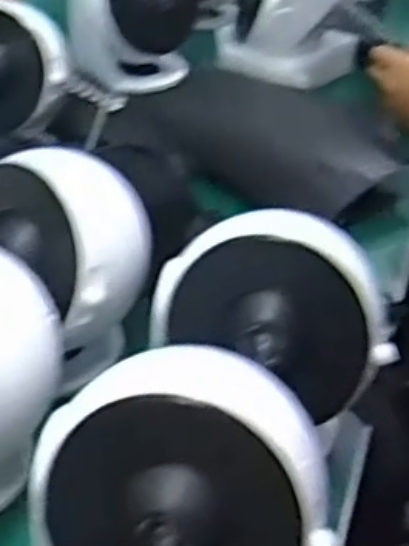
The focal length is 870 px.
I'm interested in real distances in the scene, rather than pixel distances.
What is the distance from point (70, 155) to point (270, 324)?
14.6 centimetres

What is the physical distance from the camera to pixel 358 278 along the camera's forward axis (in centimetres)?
40.9

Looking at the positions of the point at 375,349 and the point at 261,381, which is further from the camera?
the point at 375,349

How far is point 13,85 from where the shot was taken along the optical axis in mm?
637

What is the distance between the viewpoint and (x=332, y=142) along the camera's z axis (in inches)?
29.44

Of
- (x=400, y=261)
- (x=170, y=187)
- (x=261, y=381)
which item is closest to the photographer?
(x=261, y=381)

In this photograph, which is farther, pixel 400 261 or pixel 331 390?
pixel 400 261

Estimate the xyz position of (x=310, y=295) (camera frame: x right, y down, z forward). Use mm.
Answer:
(50, 10, 411)

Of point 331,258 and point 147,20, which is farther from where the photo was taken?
point 147,20

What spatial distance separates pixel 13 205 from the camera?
459mm

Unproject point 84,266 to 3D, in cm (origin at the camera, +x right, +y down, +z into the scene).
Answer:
(-6.0, -0.4, 43.4)

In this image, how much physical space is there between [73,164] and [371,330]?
0.177 m

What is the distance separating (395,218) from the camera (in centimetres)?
68.1

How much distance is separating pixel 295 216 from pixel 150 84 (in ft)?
1.199

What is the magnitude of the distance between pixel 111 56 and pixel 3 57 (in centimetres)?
11.9

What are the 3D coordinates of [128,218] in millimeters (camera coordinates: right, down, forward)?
(-41, -30, 468)

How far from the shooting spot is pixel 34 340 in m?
0.398

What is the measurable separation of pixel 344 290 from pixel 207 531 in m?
0.135

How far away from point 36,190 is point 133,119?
31.3cm

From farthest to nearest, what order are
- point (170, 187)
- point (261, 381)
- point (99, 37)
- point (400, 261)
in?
point (99, 37) > point (400, 261) > point (170, 187) > point (261, 381)

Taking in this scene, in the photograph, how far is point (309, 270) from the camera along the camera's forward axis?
41.0cm

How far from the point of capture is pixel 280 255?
413 millimetres

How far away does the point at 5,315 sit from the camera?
0.385 metres
